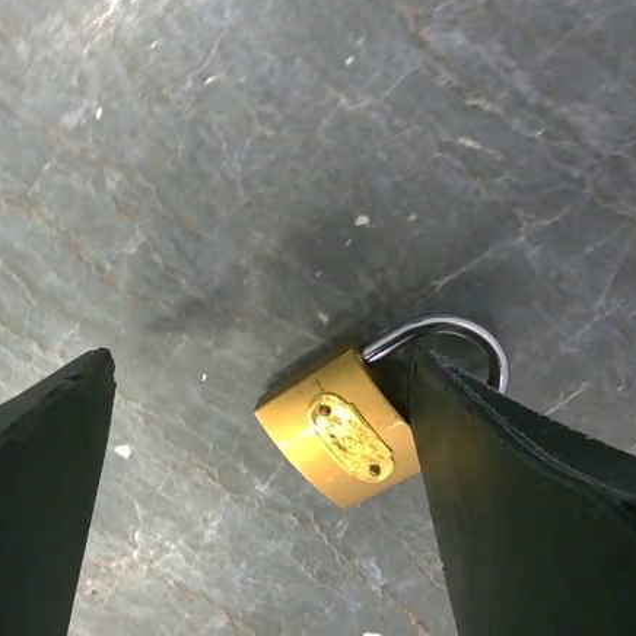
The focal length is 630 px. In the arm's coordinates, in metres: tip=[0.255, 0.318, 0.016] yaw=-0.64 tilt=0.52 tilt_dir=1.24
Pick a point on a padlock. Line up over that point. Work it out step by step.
Padlock: pixel (342, 435)
Spot straight below the gripper: (265, 343)
Gap right in the picture ≈ 0.021 m
Gap up in the picture ≈ -0.014 m
Picture right, in the arm's axes = (cos(yaw), sin(yaw)) = (cos(-0.64), sin(-0.64)) = (0.802, -0.597)
Picture up, in the arm's axes = (-sin(yaw), cos(yaw)) = (0.597, 0.802)
Move = gap right × picture right + gap up × picture up = 0.021 × (0.802, -0.597) + (-0.014) × (0.597, 0.802) = (0.008, -0.024) m
New position = tip + move = (0.255, 0.318) + (0.008, -0.024) = (0.263, 0.294) m
Length of the move = √(0.008² + (-0.024)²) = 0.025 m
Already lined up (within 0.02 m)? 0.025 ≥ 0.02, so no
